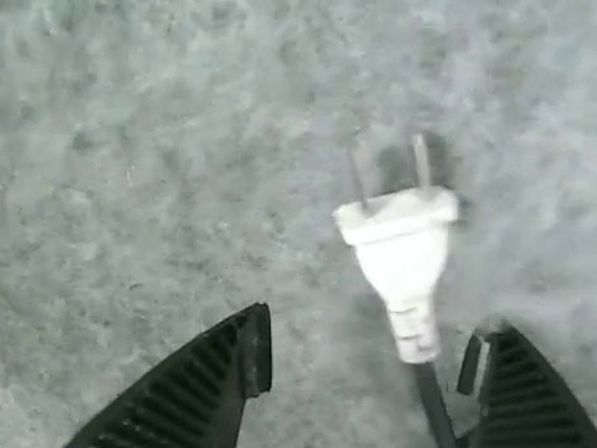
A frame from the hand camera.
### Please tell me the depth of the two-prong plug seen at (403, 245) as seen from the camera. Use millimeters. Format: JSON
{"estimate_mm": 129}

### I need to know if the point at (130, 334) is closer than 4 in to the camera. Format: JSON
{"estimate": false}

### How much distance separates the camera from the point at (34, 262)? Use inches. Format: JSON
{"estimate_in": 6.9}

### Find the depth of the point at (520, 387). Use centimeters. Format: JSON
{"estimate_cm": 10.3}

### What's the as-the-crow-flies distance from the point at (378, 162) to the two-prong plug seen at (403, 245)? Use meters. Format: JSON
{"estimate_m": 0.020}

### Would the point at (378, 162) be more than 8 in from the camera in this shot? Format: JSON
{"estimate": false}

